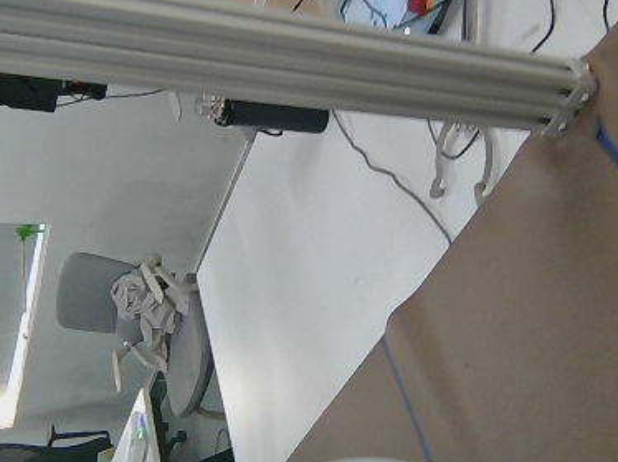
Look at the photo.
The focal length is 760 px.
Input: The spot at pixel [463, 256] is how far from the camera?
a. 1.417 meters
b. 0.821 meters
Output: b
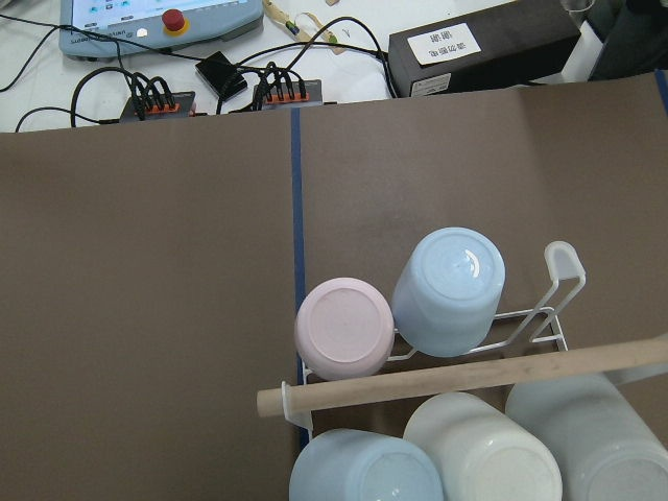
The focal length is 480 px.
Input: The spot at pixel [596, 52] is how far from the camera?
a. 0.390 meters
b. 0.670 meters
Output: b
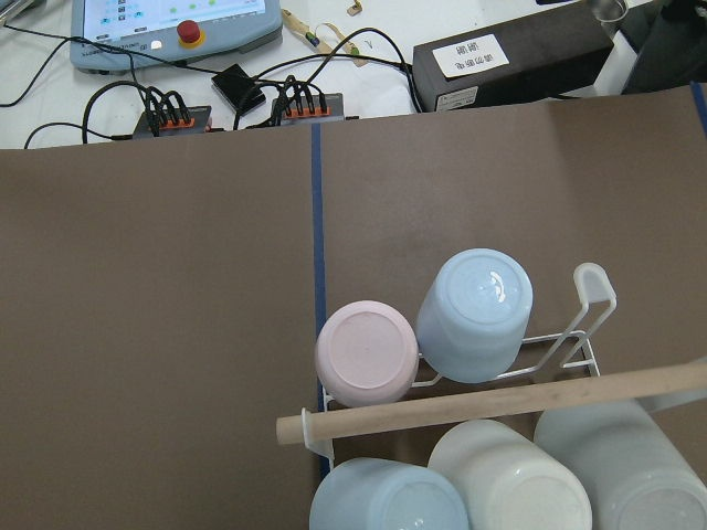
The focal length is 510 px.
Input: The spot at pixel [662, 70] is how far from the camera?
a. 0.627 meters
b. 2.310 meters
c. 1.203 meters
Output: a
